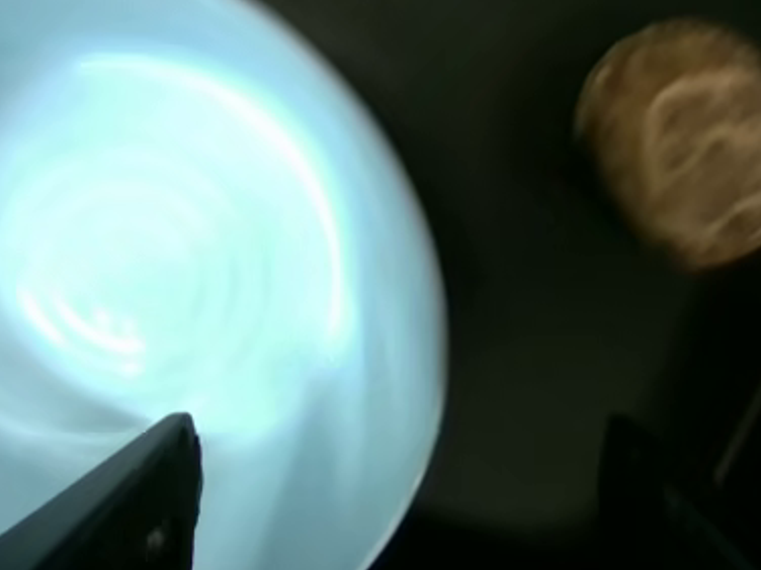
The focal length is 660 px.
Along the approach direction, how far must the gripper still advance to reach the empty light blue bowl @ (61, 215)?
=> ~1.9 in
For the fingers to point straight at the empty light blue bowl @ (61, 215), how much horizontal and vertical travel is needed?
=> left by 2.7 in; up by 0.5 in
